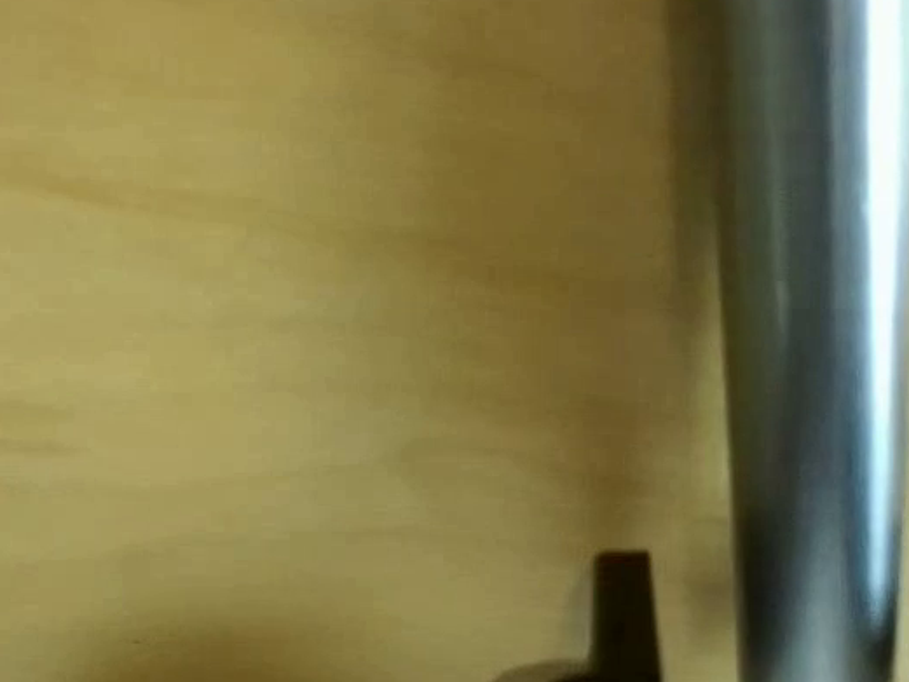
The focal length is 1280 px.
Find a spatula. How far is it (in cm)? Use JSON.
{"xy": [822, 360], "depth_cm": 14.2}
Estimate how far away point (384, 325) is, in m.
0.157
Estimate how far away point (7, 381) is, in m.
0.154
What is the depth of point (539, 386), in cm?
16.4
